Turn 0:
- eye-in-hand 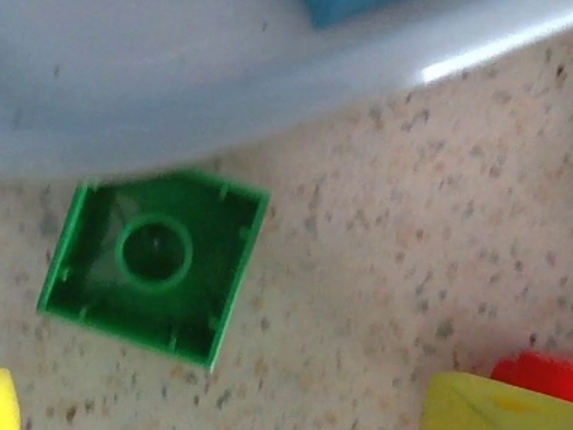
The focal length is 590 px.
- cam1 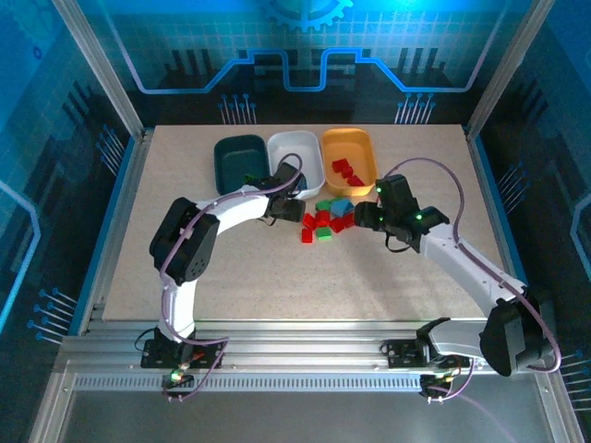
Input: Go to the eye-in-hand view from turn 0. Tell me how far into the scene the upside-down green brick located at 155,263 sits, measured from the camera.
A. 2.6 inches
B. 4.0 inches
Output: B
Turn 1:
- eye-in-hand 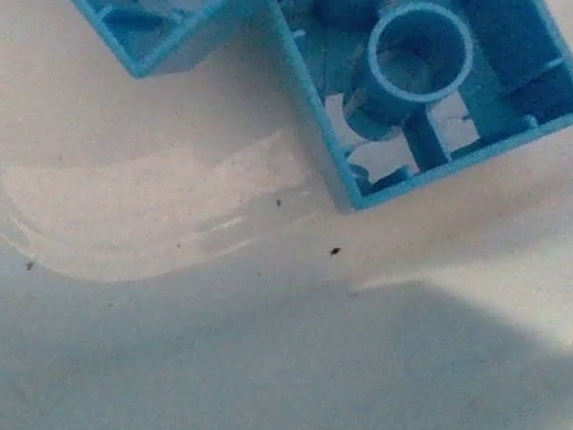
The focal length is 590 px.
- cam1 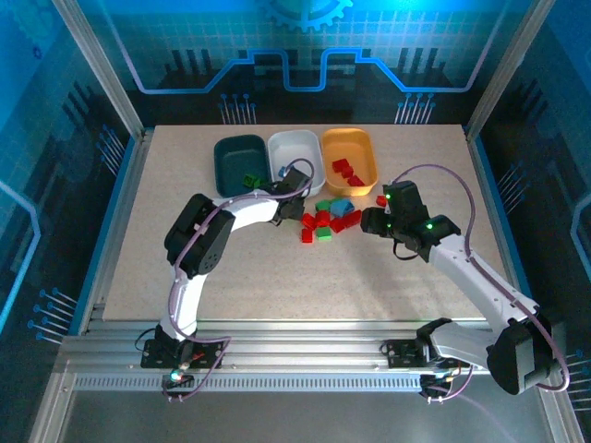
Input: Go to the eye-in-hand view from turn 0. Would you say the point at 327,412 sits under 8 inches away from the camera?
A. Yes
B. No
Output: A
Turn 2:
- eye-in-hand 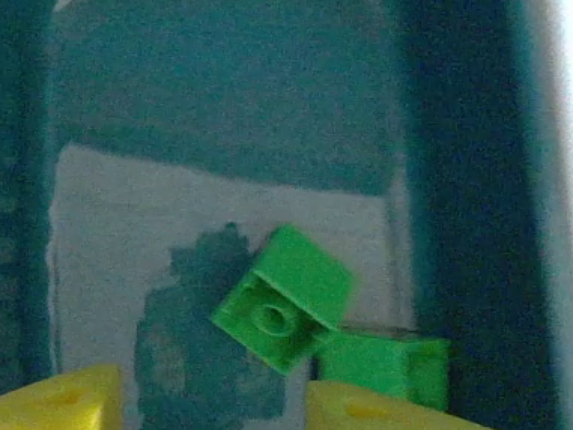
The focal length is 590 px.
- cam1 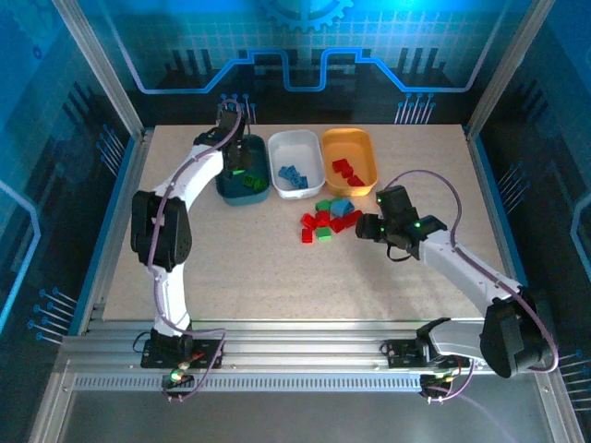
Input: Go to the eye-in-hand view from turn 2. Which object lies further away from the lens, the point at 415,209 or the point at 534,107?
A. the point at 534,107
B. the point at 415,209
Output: B
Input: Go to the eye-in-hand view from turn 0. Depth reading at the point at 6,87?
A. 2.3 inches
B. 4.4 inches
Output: B
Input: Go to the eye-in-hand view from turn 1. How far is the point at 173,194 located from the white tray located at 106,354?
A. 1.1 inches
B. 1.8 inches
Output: A
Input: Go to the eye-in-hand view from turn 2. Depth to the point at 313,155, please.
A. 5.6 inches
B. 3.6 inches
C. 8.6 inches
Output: C
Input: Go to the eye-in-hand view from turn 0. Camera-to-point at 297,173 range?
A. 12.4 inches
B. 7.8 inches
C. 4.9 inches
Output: C
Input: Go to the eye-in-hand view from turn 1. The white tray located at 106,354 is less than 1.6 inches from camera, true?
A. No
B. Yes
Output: A
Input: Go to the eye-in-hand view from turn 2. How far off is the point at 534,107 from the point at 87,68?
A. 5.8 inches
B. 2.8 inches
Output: A
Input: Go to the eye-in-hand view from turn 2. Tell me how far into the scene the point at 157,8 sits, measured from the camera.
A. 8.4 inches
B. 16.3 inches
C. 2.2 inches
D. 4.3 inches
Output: A
